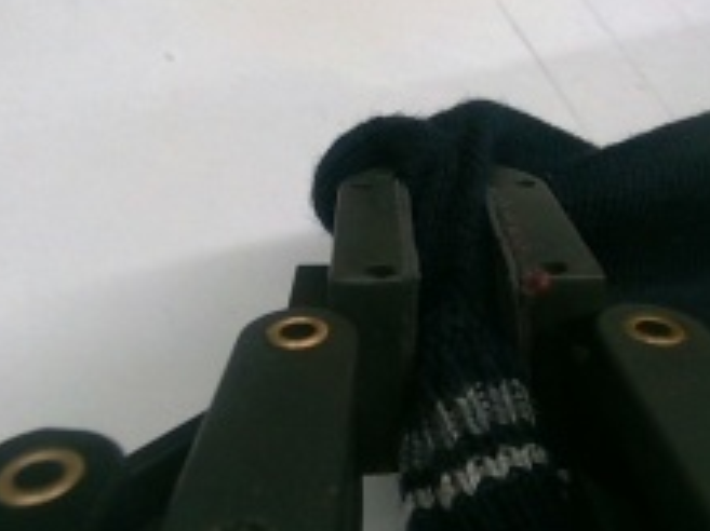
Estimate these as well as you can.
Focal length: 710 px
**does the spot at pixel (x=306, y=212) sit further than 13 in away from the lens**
No

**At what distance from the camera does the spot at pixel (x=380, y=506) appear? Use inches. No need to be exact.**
Around 6 in

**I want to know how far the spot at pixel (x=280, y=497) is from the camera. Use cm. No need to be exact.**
Around 6 cm

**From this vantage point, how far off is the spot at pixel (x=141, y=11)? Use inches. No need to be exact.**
Around 9 in

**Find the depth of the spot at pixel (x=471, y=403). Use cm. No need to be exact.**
Around 9 cm

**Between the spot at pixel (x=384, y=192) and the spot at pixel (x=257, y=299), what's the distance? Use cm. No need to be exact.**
Around 7 cm

